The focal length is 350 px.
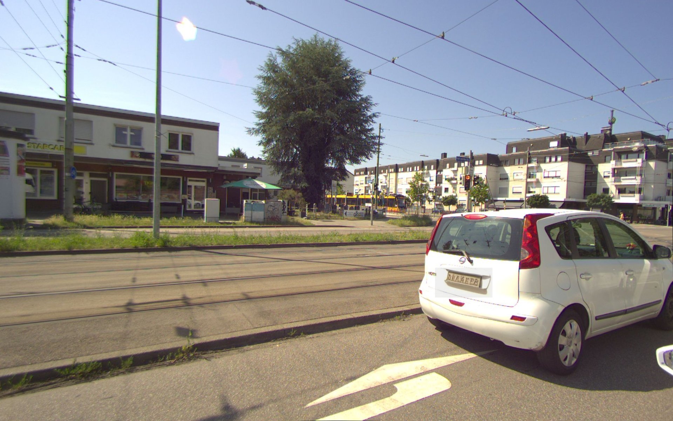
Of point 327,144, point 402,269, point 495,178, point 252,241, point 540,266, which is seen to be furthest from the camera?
point 495,178

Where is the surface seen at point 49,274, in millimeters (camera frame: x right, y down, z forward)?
(-5194, 1067, 6199)

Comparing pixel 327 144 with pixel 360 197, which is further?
pixel 360 197

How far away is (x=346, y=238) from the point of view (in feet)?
41.8

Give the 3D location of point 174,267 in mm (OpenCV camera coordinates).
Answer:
(-3457, 1096, 7225)

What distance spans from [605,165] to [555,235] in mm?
74020

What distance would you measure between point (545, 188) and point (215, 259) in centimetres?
7008

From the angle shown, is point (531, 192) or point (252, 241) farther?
point (531, 192)

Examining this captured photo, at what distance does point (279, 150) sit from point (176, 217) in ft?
58.0

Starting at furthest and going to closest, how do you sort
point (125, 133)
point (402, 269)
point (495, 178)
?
point (495, 178)
point (125, 133)
point (402, 269)

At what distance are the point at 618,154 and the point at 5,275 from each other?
77345 millimetres

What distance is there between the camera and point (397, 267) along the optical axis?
816 cm

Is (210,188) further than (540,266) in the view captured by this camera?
Yes

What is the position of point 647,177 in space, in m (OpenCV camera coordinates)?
(50.31, -5.55, 56.36)

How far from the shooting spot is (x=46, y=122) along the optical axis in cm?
2148

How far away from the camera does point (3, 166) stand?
609 inches

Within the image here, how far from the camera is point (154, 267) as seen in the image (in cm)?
717

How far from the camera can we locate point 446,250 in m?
3.83

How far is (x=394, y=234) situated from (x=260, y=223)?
10092mm

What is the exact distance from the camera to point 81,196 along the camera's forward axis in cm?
2478

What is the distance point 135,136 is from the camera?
1171 inches

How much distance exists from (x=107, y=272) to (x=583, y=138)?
78129 millimetres

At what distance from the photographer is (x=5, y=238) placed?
8096mm
